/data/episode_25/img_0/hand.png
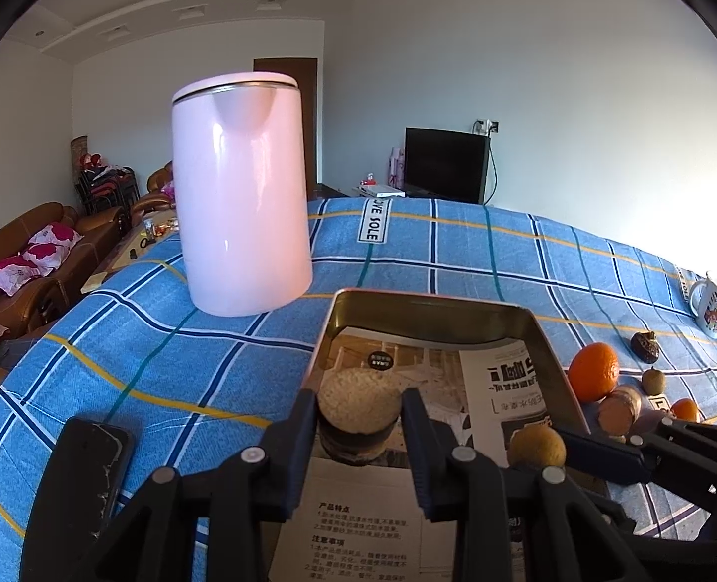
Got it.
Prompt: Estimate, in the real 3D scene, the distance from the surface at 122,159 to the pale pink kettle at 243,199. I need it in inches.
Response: About 165.9 in.

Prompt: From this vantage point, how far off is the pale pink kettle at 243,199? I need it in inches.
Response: 9.0 in or so.

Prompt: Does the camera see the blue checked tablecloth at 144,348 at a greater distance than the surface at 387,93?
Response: no

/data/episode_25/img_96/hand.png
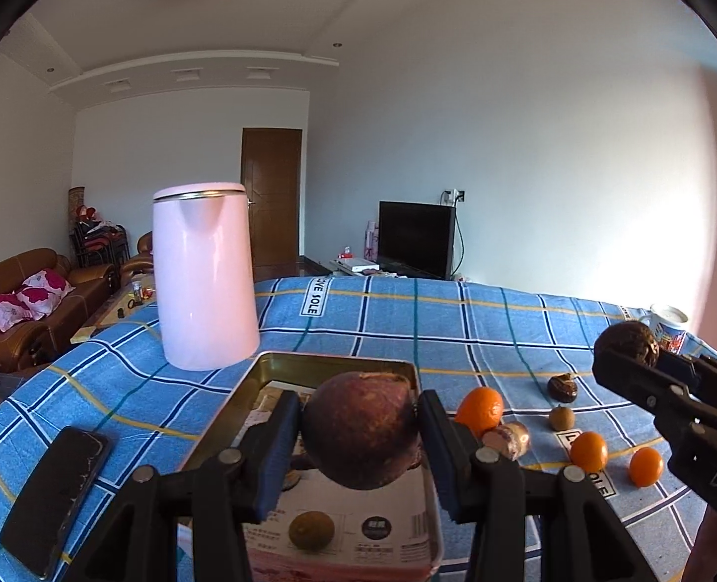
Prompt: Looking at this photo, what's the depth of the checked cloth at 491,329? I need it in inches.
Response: Looks like 17.0 in.

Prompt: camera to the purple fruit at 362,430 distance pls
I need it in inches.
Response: 3.7 in from the camera.

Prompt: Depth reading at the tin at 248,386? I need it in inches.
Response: Approximately 9.7 in.

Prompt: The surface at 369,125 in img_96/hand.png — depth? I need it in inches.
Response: It's 102.0 in away.

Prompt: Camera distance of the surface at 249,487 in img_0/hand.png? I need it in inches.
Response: Looks like 2.4 in.

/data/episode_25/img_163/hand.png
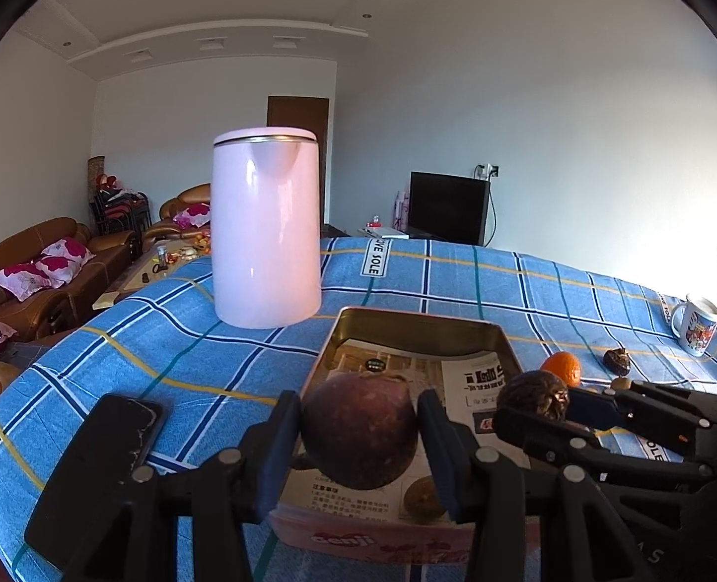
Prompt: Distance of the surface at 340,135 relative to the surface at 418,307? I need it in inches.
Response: Around 161.1 in, point to point.

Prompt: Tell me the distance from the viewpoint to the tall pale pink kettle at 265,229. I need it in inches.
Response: About 11.6 in from the camera.

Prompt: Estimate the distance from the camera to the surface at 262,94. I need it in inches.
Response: Maybe 134.1 in.

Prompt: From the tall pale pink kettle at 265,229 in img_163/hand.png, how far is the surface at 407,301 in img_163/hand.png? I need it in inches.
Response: roughly 8.1 in

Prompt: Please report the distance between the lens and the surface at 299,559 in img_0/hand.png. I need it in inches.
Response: The depth is 3.7 in.

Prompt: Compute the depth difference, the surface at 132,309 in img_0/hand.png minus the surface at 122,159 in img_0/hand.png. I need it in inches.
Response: My estimate is -99.0 in.

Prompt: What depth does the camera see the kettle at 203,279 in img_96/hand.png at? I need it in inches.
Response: The camera is 12.0 in from the kettle at 203,279 in img_96/hand.png.

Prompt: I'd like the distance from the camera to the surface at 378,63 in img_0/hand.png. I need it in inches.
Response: Close to 90.9 in.

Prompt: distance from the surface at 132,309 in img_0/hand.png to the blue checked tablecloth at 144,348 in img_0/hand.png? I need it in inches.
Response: They're about 2.0 in apart.

